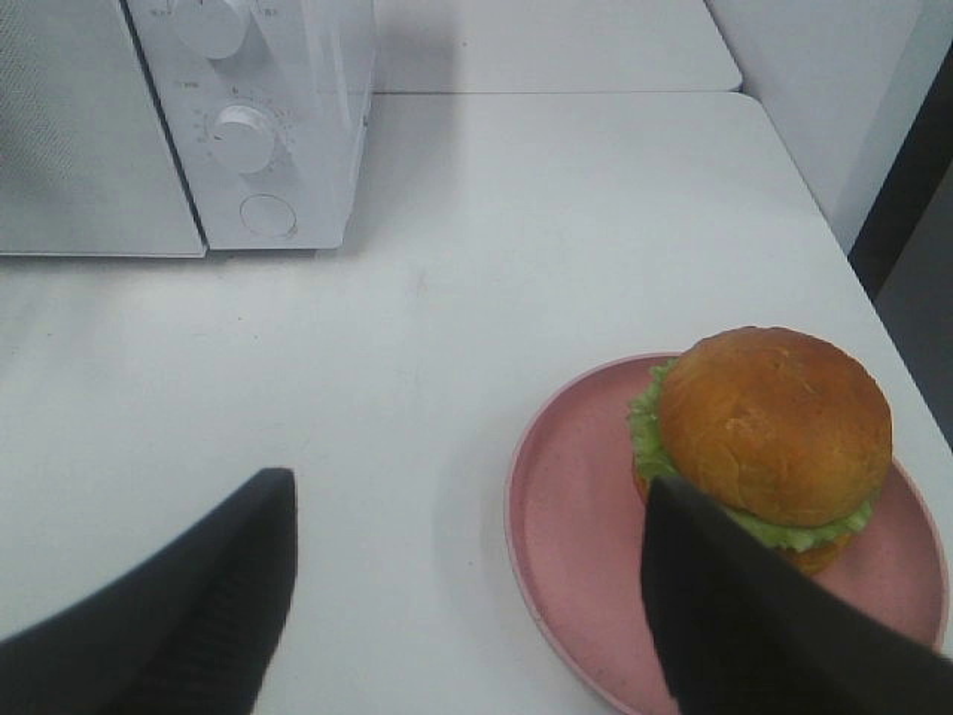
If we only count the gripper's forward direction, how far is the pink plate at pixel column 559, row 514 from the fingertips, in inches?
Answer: Close to 8.1 inches.
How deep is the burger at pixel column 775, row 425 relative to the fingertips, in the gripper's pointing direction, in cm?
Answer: About 16.3 centimeters.
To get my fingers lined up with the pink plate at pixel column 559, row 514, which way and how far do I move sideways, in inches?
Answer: For the pink plate at pixel column 559, row 514: 1.7 inches to the right.
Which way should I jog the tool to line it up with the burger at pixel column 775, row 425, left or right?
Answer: Right, that's it.
